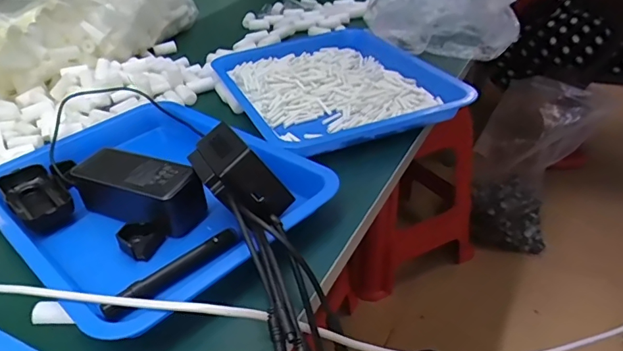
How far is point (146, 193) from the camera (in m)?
0.44
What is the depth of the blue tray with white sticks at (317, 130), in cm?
65.6
